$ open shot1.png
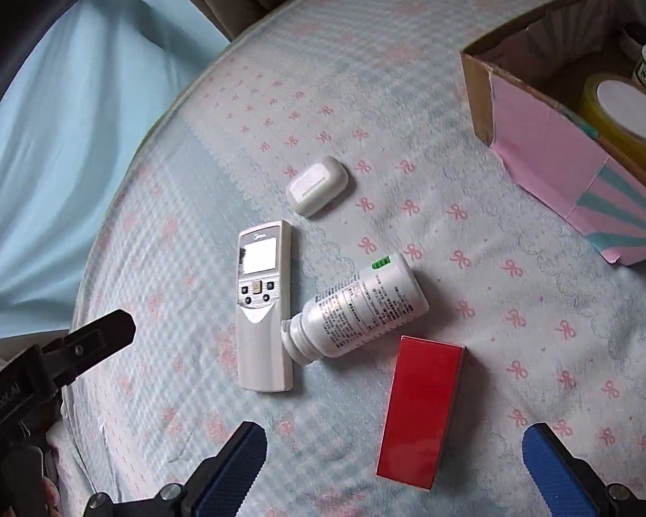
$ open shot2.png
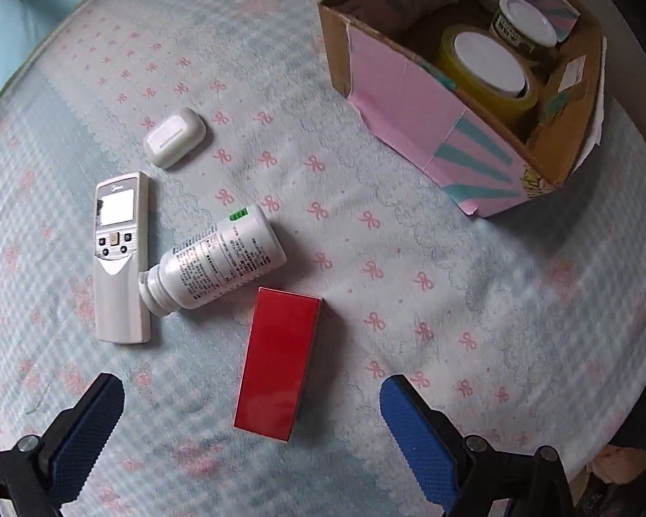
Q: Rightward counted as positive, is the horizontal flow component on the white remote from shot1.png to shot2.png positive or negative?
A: Negative
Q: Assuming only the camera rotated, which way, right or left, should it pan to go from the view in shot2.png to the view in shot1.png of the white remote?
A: Left
